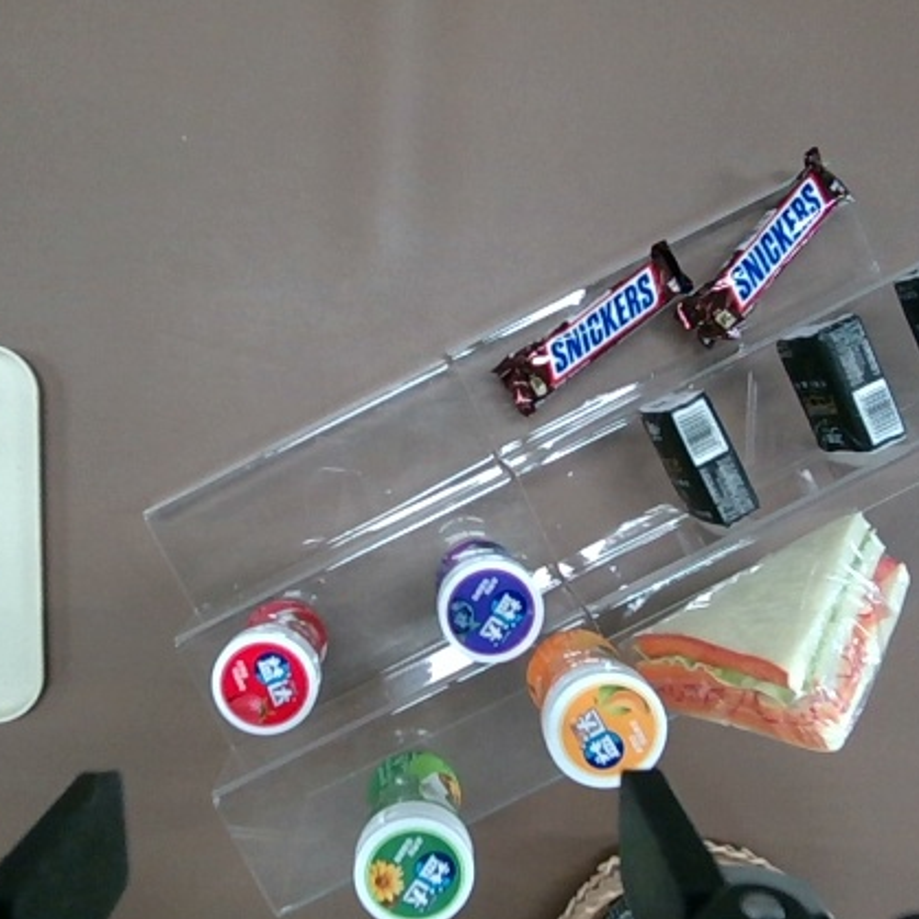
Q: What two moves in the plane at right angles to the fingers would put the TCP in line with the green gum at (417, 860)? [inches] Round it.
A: 0 inches right, 6 inches down
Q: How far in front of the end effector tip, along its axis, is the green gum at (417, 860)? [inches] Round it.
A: Around 8 inches
